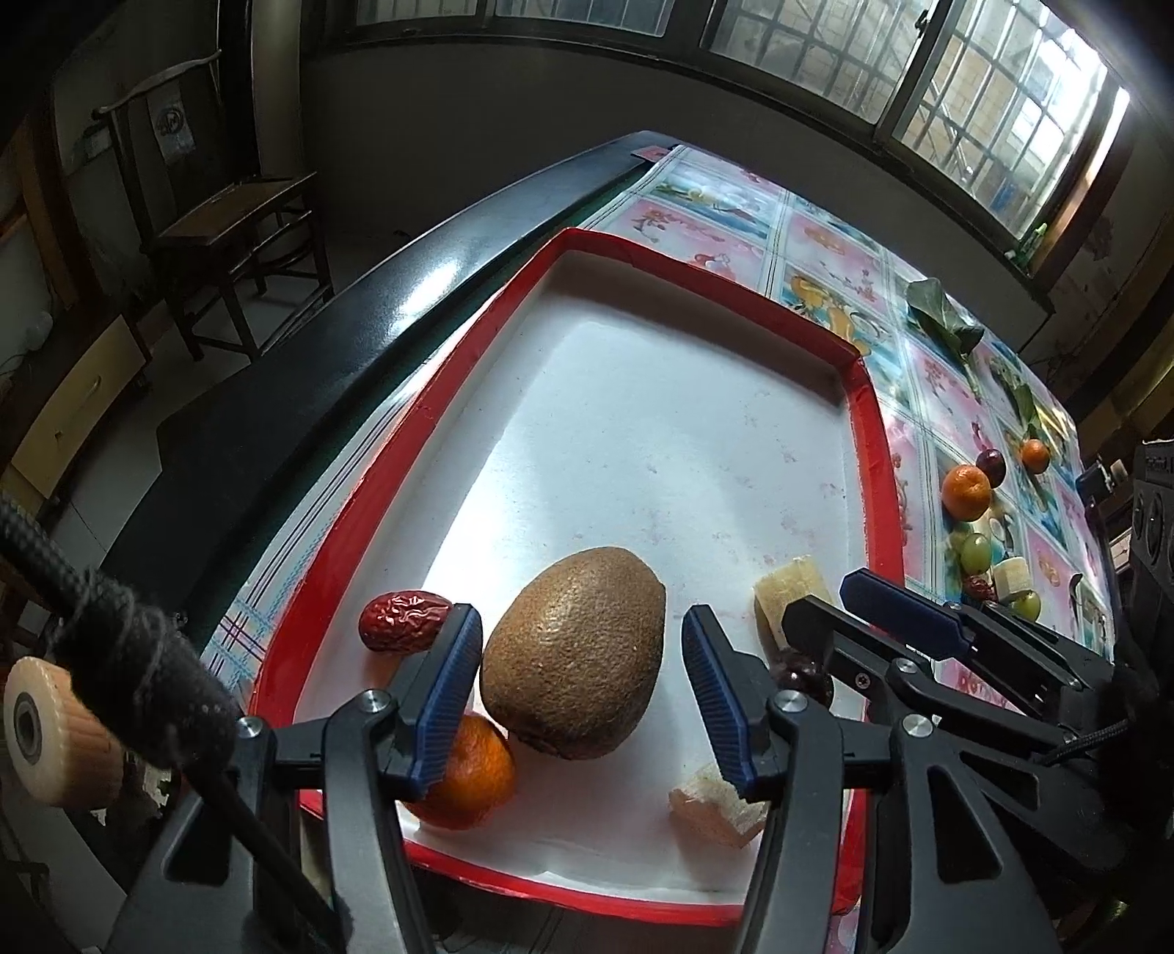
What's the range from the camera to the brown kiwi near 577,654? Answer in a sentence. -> The range from the camera to the brown kiwi near 577,654 is 10.2 cm.
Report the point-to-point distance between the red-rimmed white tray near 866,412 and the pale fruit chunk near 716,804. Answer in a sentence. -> From the red-rimmed white tray near 866,412 to the pale fruit chunk near 716,804 it is 21.7 cm.
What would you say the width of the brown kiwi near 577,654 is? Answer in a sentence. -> The breadth of the brown kiwi near 577,654 is about 4.4 cm.
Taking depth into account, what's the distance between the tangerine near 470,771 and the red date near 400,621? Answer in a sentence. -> Going straight from the tangerine near 470,771 to the red date near 400,621 covers 4.8 cm.
